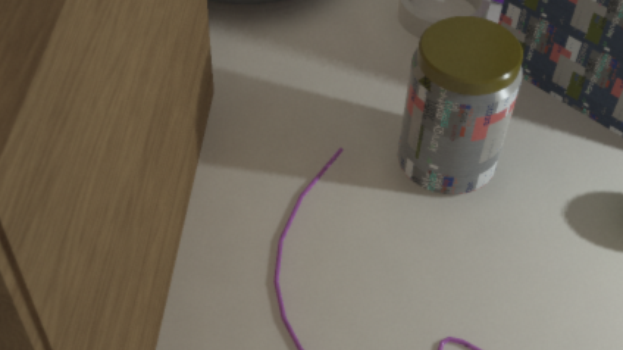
Is the separation between the surface at <109, 187> and the camera under 100 cm? Answer yes or no. yes
Is the separation between the jar near <459, 103> and the camera under 40 cm? Answer yes or no. no
Is the separation between the surface at <541, 59> and the camera under 160 cm? Answer yes or no. yes
Is the separation between the surface at <501, 53> and the camera under 35 cm? Answer yes or no. no
Is the separation between the surface at <569, 78> and the camera under 35 cm? Answer yes or no. no
Is the separation between the surface at <266, 150> and the camera under 200 cm? Answer yes or no. yes
What's the distance to the surface at <428, 18> from the camera position? 87.8 cm
